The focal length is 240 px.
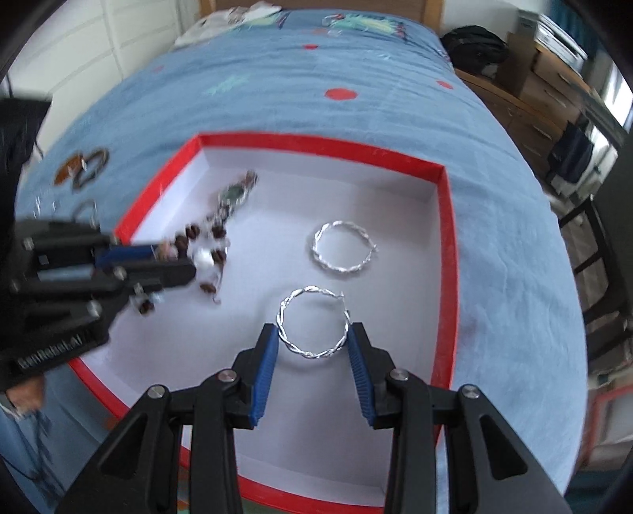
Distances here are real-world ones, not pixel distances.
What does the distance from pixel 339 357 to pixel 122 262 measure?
123mm

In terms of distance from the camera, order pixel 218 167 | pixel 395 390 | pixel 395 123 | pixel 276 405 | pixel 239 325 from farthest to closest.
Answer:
1. pixel 395 123
2. pixel 218 167
3. pixel 239 325
4. pixel 276 405
5. pixel 395 390

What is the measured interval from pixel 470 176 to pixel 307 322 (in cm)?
19.9

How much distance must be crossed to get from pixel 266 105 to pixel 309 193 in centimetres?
17.3

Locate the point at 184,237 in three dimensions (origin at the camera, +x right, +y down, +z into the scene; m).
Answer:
(-0.079, -0.017, 0.133)

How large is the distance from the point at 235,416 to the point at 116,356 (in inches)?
4.86

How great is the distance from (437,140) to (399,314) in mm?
202

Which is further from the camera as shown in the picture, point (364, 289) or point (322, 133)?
point (322, 133)

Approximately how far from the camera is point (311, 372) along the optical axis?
11.7cm

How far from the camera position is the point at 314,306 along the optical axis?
0.134 meters

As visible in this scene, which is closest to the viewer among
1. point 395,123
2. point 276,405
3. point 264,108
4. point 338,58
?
point 276,405

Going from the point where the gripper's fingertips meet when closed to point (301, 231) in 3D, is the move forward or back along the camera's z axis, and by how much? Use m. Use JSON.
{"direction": "forward", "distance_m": 0.030}

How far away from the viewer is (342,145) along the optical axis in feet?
0.507

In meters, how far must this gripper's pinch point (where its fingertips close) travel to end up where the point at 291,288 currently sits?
0.030

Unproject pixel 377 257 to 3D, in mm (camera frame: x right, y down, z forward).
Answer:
(40, -5, 147)

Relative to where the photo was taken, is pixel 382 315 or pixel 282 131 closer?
pixel 382 315

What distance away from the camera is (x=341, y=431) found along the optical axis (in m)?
0.100

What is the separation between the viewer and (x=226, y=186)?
18.3cm

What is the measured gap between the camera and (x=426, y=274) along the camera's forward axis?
0.137 m

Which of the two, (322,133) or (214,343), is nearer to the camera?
(214,343)

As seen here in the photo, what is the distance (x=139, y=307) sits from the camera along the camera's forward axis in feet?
0.419

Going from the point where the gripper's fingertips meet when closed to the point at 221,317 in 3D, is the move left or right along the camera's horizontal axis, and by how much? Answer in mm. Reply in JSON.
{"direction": "left", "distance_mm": 54}

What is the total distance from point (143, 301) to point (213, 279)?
51 millimetres

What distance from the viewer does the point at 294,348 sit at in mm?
122

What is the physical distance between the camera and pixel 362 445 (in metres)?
0.095

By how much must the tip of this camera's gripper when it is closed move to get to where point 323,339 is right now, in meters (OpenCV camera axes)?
(0.004, 0.002, -0.004)

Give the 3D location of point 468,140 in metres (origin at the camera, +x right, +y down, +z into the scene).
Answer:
(0.189, -0.153, 0.221)
